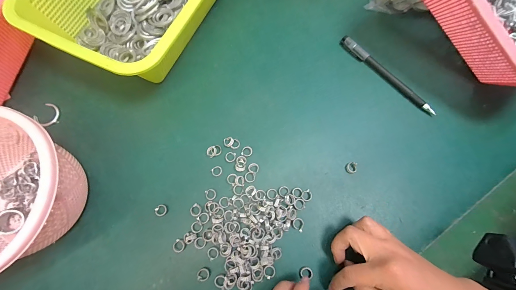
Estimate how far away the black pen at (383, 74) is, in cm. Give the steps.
Opposite edges: (341, 38), (431, 116)
True size across the view ≈ 15.8 cm
Apparent size = √((431 - 341)² + (116 - 38)²) = 119 px
Focal length ≈ 230 px
Distance from the camera = focal length · true size / apparent size = 230 · 15.8 / 119 = 30.5 cm
